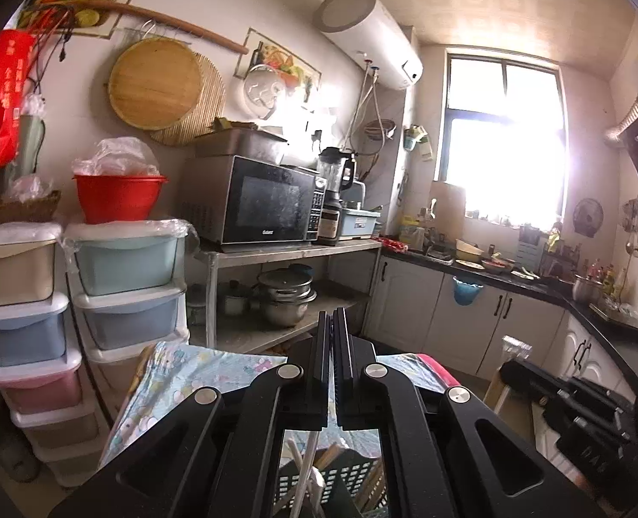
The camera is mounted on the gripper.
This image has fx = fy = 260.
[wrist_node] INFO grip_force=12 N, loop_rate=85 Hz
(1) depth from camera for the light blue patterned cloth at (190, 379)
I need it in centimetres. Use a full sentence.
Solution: Along the camera's viewing axis, the light blue patterned cloth at (190, 379) is 48.2 centimeters out.
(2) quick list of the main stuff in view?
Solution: microwave, blender, red bowl, plastic drawers, pots, water heater, window, white cabinets, gripper
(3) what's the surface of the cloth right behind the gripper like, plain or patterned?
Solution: It's patterned, with a small print over a light blue background.
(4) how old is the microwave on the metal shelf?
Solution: can't tell its age from a photo
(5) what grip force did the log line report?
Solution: 12 N
